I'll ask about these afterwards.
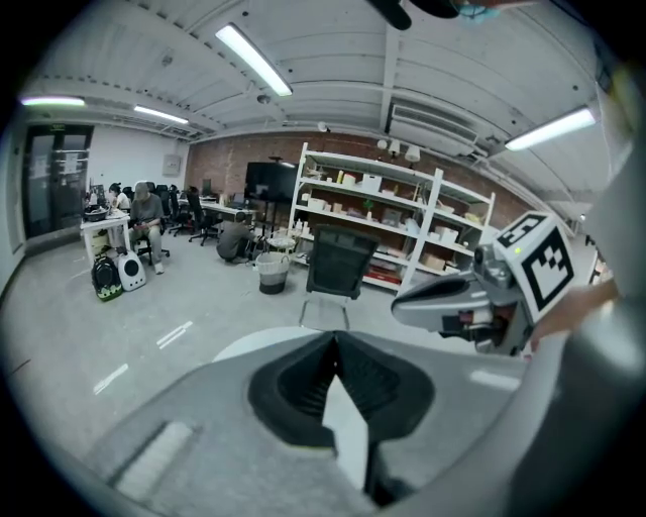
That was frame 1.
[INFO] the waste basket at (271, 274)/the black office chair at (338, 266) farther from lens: the waste basket
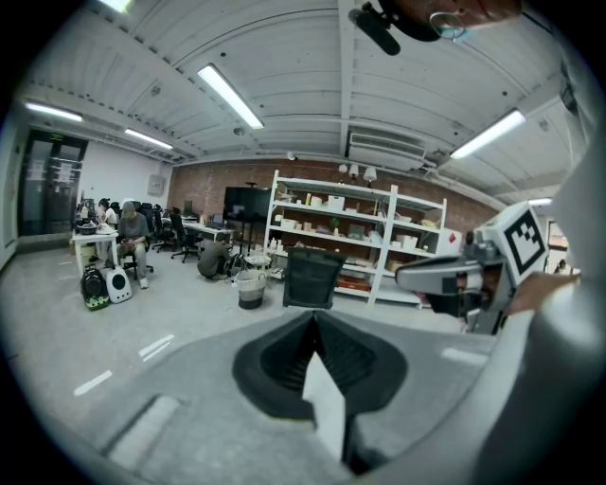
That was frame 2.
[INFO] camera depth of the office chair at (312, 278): 1.21 m
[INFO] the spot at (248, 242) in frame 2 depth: 2.70 m
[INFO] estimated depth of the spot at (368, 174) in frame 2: 2.05 m
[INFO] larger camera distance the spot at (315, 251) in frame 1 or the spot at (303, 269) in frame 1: the spot at (303, 269) in frame 1
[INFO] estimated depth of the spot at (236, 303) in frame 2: 1.65 m
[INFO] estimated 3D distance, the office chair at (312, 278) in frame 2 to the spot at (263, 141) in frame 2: 3.13 m
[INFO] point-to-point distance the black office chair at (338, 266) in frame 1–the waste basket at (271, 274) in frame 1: 0.83 m
